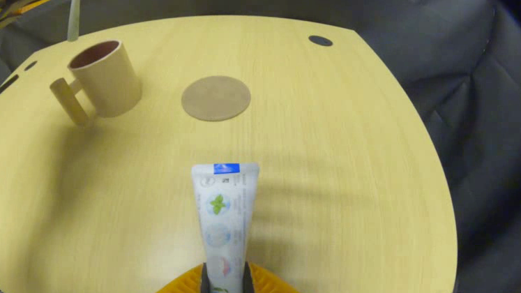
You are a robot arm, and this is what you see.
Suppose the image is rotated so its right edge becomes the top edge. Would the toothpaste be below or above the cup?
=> above
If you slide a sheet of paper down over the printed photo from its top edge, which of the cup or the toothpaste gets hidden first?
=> the cup
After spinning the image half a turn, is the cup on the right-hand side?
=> yes
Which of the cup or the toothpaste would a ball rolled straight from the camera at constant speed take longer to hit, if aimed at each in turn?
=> the cup
